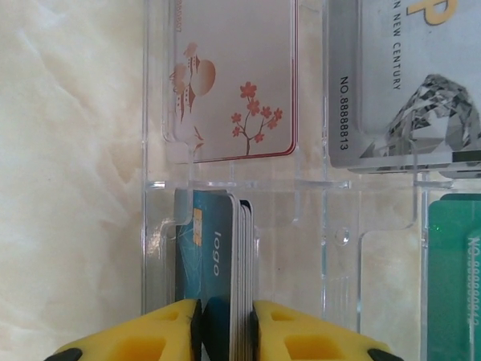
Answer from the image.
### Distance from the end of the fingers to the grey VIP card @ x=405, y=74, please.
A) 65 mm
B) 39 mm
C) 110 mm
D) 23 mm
C) 110 mm

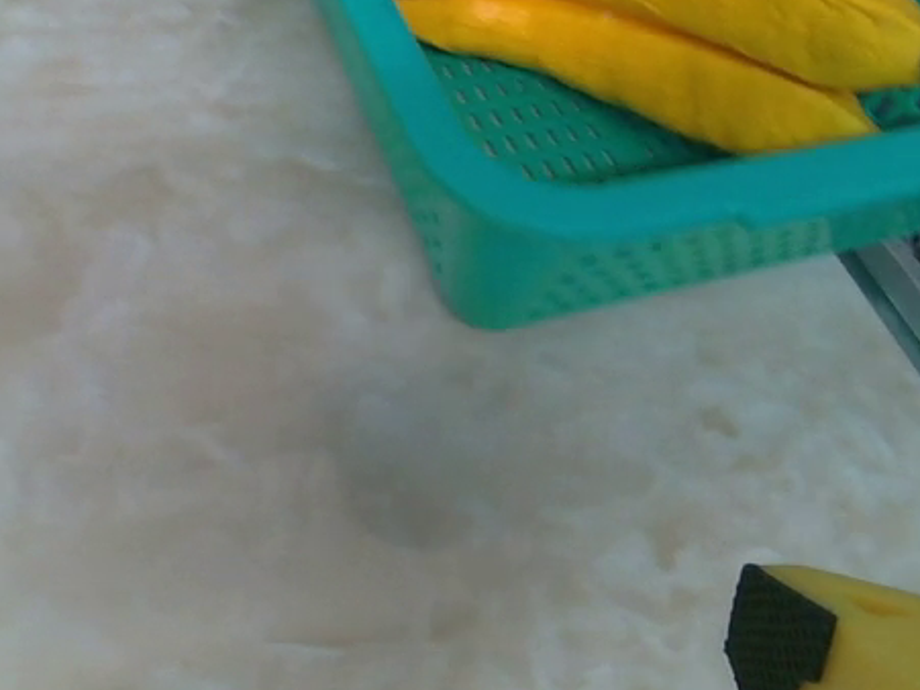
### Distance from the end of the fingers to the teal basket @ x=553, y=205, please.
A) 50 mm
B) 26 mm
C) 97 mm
C) 97 mm

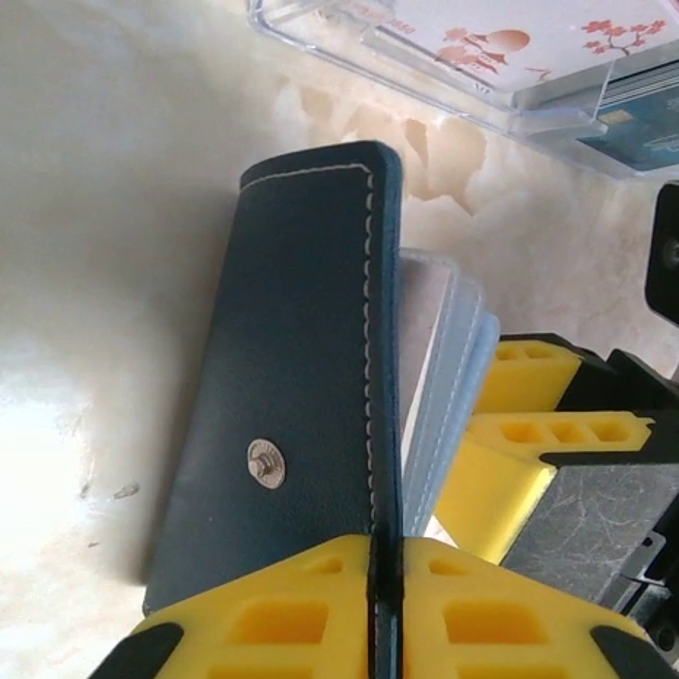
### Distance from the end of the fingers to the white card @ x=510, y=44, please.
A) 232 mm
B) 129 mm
B) 129 mm

